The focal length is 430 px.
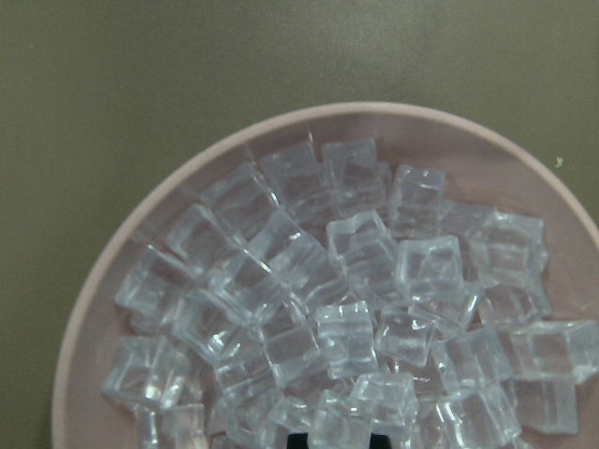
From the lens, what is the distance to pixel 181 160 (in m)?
0.23

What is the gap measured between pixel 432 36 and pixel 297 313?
0.581 feet

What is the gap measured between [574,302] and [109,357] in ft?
0.59

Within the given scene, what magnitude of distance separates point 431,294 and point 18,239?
0.20 metres

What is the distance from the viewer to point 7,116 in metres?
0.21

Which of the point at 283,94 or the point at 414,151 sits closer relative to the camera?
the point at 414,151

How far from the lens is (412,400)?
179 millimetres

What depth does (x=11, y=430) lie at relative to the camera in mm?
218

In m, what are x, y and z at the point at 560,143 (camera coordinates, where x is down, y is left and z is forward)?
(-0.048, -0.157, 0.261)

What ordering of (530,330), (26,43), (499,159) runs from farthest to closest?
(26,43)
(530,330)
(499,159)

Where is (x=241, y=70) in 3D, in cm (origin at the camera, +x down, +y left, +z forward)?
(-8.1, 3.1, 23.0)

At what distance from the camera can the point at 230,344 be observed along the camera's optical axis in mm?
172

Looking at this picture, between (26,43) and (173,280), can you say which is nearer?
(173,280)

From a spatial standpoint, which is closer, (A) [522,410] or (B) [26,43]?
(A) [522,410]

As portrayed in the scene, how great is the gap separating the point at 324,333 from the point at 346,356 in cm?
1.4

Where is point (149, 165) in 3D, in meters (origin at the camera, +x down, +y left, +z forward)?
(-0.030, 0.078, 0.224)

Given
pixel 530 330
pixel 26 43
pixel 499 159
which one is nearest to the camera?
pixel 499 159

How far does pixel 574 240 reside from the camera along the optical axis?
16.2cm

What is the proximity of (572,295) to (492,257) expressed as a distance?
0.03 meters

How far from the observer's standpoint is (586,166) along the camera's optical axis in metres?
0.26

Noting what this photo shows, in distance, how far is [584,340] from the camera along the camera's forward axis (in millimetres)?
172

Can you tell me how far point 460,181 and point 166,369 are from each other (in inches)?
5.35

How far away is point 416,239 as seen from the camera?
0.18 meters
